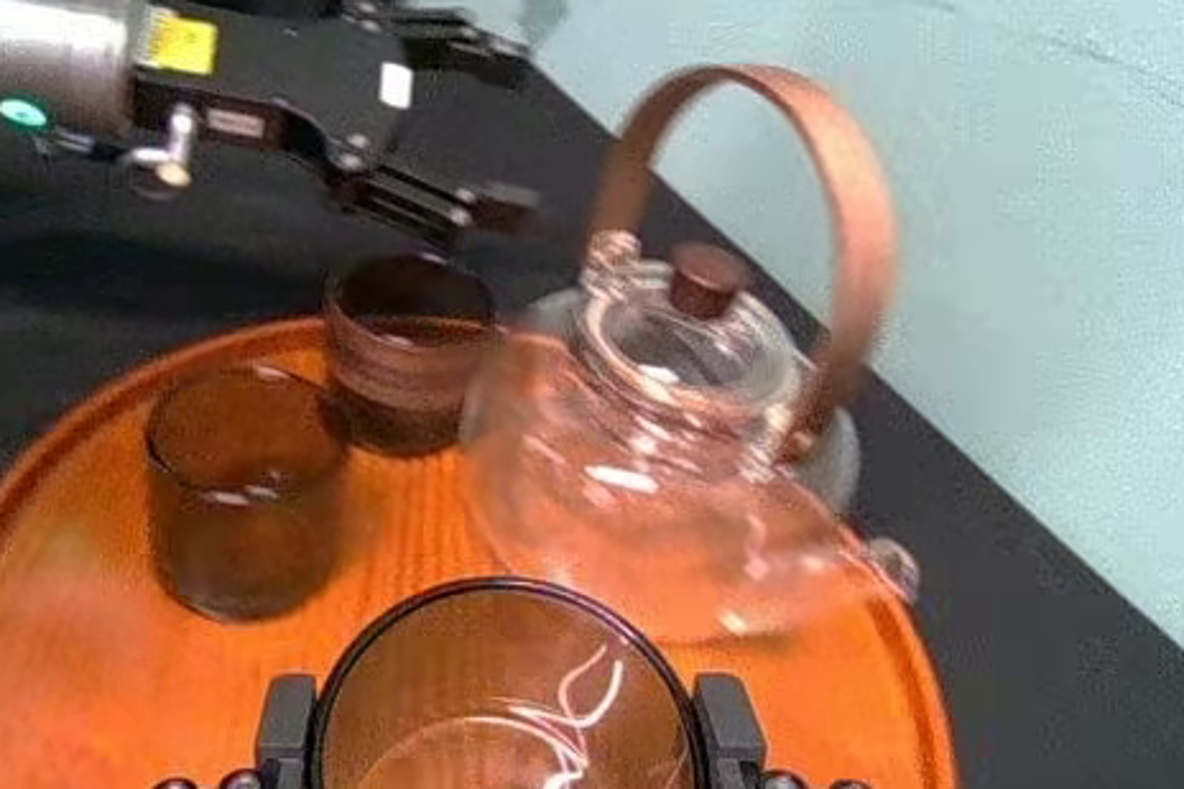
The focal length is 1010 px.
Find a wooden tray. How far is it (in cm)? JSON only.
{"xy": [75, 690], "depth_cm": 30.6}
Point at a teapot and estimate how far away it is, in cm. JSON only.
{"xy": [664, 455], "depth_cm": 32.5}
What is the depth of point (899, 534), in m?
0.433
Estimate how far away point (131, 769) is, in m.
0.290
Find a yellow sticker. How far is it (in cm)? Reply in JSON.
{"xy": [185, 44], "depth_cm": 36.1}
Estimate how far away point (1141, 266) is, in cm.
41.0
